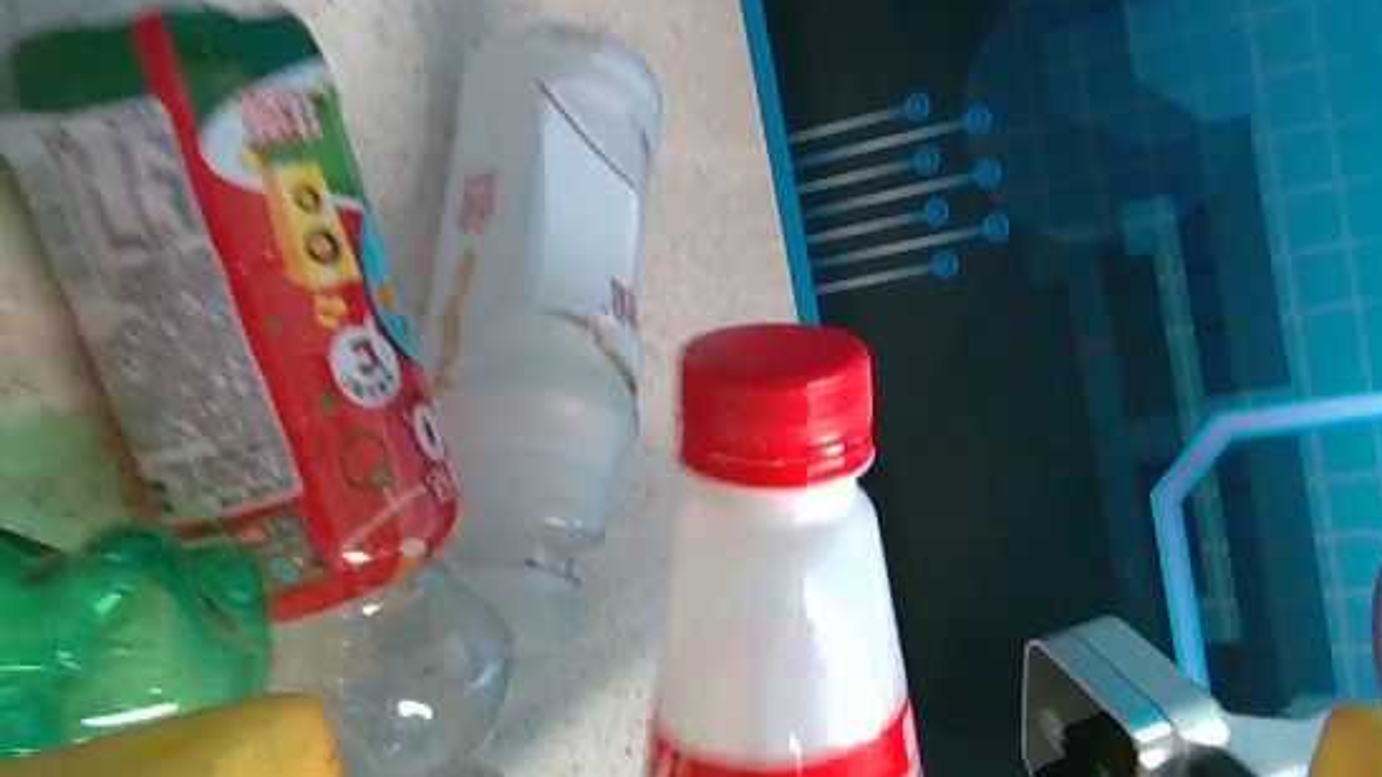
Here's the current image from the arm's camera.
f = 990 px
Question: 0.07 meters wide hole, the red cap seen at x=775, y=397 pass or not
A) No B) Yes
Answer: B) Yes

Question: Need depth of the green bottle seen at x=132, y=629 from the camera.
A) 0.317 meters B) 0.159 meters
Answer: B) 0.159 meters

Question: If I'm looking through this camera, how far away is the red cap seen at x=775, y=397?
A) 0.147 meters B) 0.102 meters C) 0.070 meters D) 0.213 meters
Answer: A) 0.147 meters

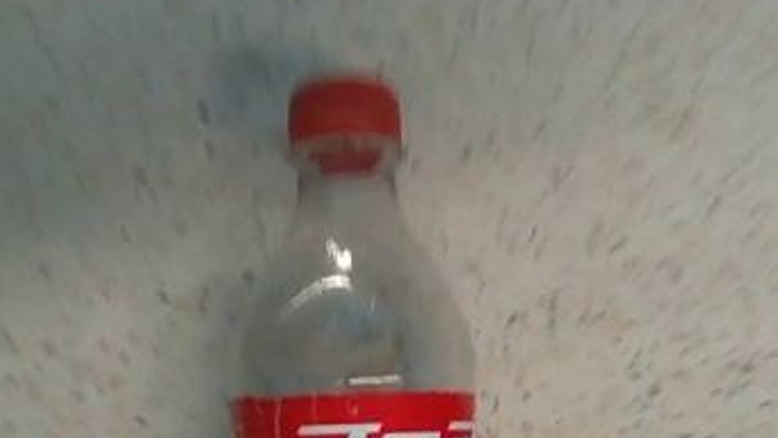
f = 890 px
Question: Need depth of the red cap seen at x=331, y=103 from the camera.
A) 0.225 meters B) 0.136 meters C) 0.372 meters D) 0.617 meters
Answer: A) 0.225 meters

